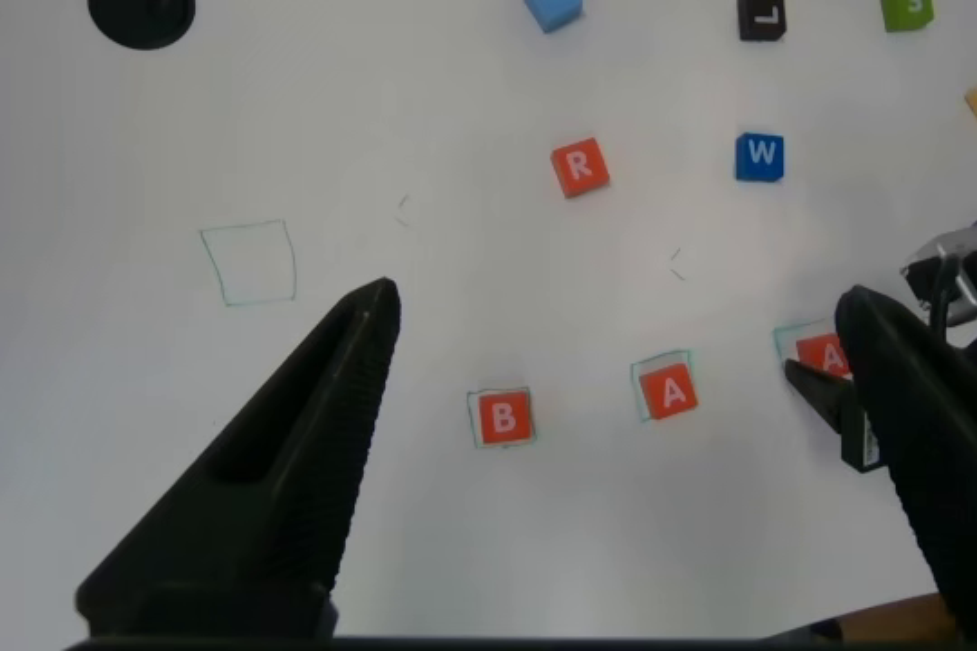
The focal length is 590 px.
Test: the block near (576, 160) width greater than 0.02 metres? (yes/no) Yes
